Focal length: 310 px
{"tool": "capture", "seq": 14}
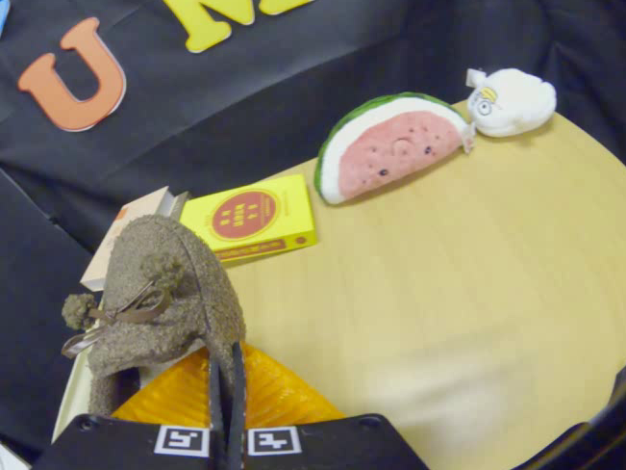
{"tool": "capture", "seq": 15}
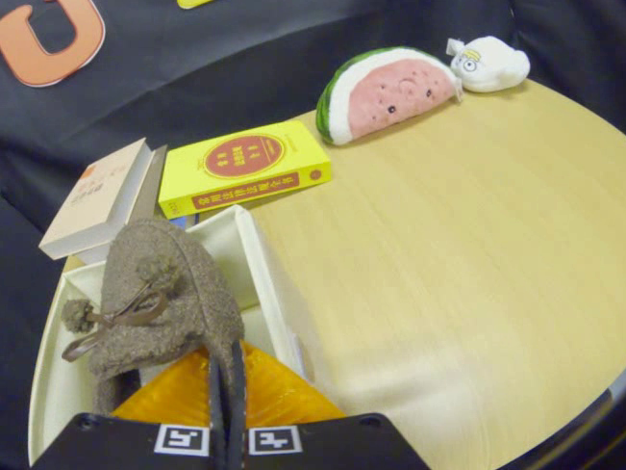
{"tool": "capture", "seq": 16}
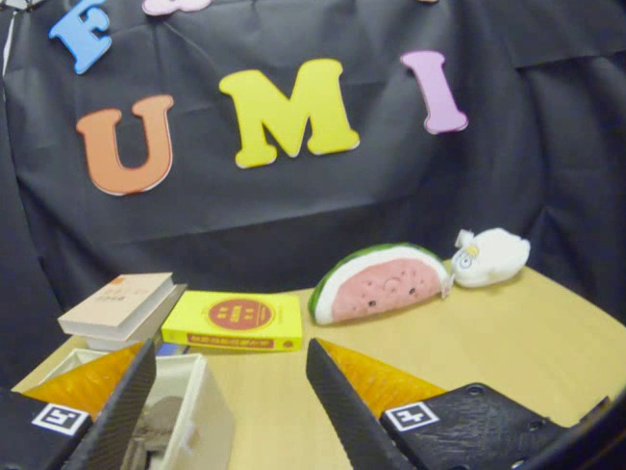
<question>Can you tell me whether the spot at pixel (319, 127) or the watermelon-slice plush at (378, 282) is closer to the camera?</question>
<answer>The watermelon-slice plush at (378, 282).</answer>
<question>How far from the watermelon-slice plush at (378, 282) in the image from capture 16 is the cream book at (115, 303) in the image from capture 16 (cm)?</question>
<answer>55 cm.</answer>
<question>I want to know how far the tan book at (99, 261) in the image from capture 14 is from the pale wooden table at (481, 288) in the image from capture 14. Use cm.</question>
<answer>71 cm.</answer>
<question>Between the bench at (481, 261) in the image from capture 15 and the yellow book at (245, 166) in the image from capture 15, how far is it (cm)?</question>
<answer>37 cm.</answer>
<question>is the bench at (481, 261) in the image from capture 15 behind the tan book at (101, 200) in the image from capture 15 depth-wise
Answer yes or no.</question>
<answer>No.</answer>
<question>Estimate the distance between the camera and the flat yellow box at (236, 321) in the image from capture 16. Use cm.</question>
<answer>56 cm.</answer>
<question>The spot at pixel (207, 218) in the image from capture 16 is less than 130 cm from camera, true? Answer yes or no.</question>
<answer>Yes.</answer>
